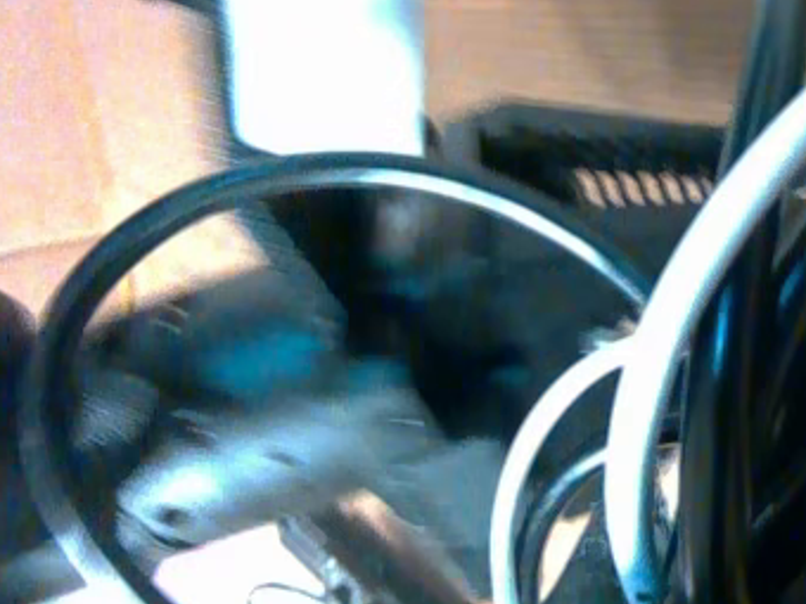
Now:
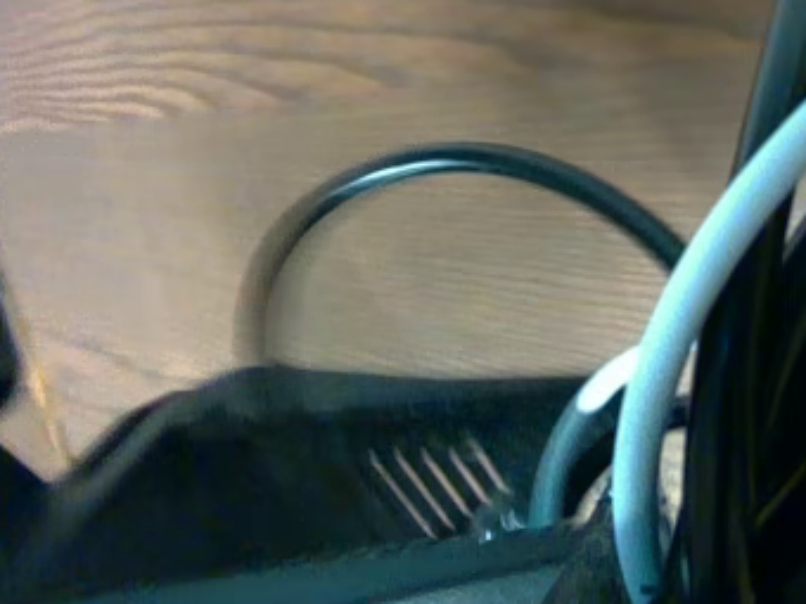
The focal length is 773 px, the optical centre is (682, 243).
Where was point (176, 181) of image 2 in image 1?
hidden
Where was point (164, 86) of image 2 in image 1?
out of view
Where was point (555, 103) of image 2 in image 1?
[681, 16]
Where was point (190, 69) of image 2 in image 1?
out of view
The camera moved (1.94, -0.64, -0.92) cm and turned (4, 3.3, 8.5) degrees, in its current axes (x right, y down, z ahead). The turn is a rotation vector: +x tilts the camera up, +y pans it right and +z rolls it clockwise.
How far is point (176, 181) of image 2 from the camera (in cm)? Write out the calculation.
Same point in image 1: hidden, so can't triangulate
Depth ≈ 47.3 cm
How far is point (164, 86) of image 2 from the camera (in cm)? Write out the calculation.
Same point in image 1: out of view, so can't triangulate
Depth ≈ 44.6 cm
